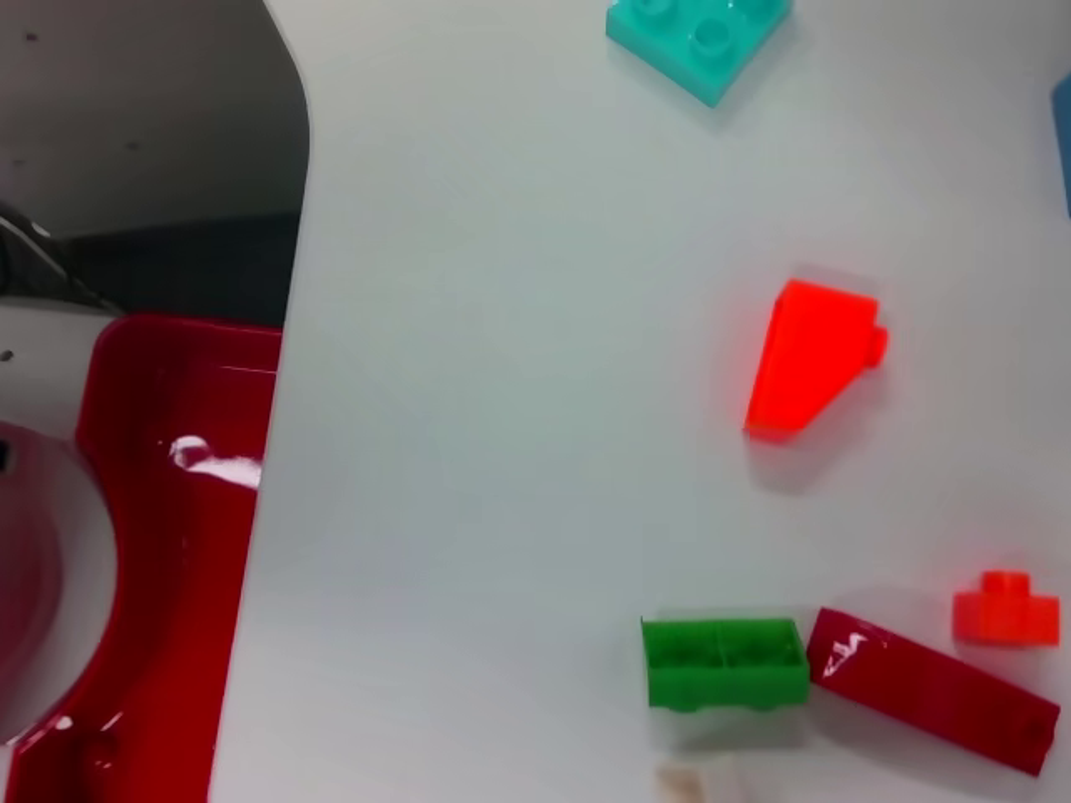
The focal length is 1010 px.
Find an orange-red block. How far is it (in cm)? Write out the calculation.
Position in the image: (809, 357)
Edge pixels: (804, 428), (838, 290)
Size in pixels = sqrt((838 - 804)^2 + (428 - 290)^2) = 142 px
True size ≈ 3.0 cm
Depth = focal length * true size / size in pixels = 1010 * 3.0 / 142 = 21.3 cm
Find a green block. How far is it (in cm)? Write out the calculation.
Position in the image: (727, 661)
Edge pixels: (647, 666), (807, 664)
Size in pixels = sqrt((807 - 647)^2 + (666 - 664)^2) = 160 px
True size ≈ 3.1 cm
Depth = focal length * true size / size in pixels = 1010 * 3.1 / 160 = 19.6 cm
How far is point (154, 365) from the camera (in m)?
0.675
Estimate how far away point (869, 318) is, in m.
0.208
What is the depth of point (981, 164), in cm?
22.8
